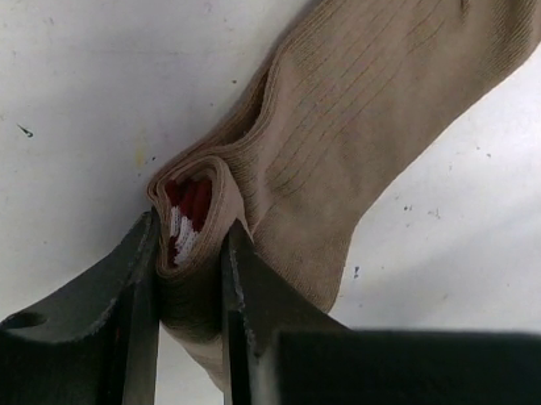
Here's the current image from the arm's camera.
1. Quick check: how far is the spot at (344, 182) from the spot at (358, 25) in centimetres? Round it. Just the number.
6
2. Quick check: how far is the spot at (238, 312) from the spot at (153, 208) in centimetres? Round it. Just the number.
7
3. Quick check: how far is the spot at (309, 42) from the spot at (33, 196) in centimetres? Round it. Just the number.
9
